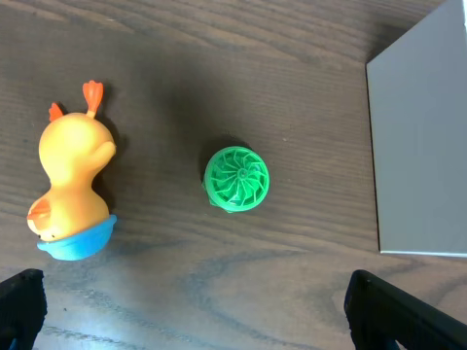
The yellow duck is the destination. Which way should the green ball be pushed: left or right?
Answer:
left
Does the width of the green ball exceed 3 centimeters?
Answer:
yes
